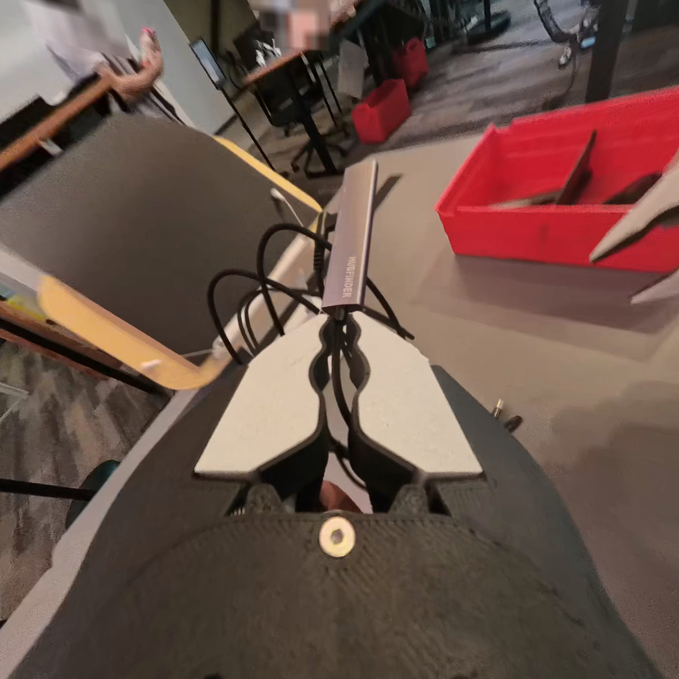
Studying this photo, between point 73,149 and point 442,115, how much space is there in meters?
2.687

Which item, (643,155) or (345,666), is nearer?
(345,666)

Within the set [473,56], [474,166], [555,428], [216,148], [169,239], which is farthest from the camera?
[473,56]

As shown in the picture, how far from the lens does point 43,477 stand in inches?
79.26

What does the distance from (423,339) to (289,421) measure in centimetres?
39.0

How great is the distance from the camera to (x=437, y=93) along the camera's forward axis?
101.61 inches

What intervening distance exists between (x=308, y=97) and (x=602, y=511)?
3.114m

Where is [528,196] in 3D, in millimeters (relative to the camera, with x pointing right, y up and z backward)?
(312, 236, -469)

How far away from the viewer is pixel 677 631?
0.680 feet

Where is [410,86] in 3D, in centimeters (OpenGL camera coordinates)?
(70.5, 253.1, -284.5)

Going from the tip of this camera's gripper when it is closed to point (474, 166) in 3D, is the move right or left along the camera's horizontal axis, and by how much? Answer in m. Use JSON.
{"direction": "right", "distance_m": 0.225}

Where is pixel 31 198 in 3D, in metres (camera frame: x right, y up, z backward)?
(-0.449, 0.206, -0.415)

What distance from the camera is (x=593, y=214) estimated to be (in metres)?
0.312

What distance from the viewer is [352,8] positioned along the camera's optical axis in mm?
2054

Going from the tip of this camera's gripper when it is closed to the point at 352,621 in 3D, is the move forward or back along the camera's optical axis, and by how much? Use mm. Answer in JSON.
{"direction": "back", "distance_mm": 102}

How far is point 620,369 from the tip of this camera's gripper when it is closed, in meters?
0.346

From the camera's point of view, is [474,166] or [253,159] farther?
[474,166]

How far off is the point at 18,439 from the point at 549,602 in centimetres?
390.5

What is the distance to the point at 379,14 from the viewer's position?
2.424 meters

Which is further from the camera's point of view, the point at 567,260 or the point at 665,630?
the point at 567,260

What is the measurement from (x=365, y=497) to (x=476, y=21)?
180.36 inches

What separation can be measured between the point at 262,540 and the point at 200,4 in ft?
24.736

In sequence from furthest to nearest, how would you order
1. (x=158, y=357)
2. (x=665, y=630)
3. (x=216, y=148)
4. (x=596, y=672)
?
(x=216, y=148)
(x=158, y=357)
(x=665, y=630)
(x=596, y=672)

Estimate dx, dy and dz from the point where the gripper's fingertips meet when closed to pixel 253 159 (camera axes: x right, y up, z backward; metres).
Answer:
(-0.133, 0.267, -0.295)

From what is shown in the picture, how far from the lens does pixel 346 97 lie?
3669 mm

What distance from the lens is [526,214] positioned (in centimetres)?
35.5

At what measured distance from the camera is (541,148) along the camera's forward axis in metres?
0.463
